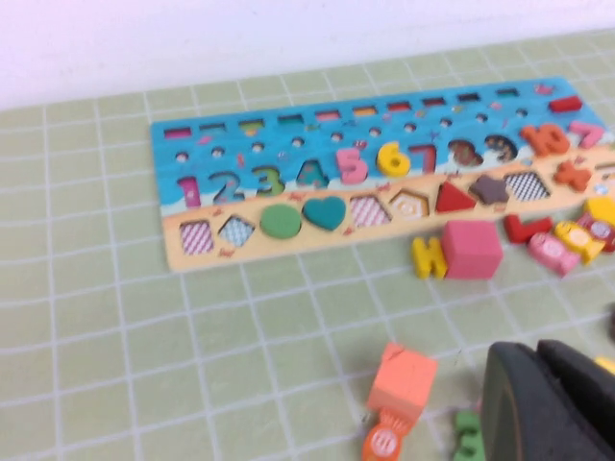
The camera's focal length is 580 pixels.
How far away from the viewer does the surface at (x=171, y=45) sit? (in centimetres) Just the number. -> 60.4
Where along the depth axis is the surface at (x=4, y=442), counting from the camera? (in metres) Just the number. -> 0.377
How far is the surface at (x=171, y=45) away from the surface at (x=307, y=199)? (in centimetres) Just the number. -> 22.8
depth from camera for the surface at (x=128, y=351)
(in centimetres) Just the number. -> 42.4
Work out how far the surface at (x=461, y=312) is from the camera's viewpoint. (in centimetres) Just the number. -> 46.5
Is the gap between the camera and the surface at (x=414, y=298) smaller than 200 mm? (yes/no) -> No.
